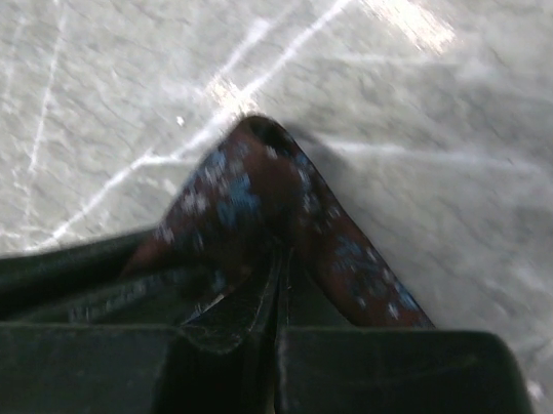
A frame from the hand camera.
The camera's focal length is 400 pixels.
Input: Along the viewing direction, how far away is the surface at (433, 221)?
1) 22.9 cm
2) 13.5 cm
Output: 2) 13.5 cm
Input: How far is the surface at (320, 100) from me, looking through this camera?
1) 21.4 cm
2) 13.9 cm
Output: 2) 13.9 cm
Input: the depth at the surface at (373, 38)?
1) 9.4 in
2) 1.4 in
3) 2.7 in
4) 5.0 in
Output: 4) 5.0 in
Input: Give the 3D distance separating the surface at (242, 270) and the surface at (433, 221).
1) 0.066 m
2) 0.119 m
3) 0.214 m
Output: 1) 0.066 m
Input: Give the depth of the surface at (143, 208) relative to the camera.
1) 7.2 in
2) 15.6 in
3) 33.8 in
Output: 1) 7.2 in
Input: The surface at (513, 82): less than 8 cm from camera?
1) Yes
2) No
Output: 2) No
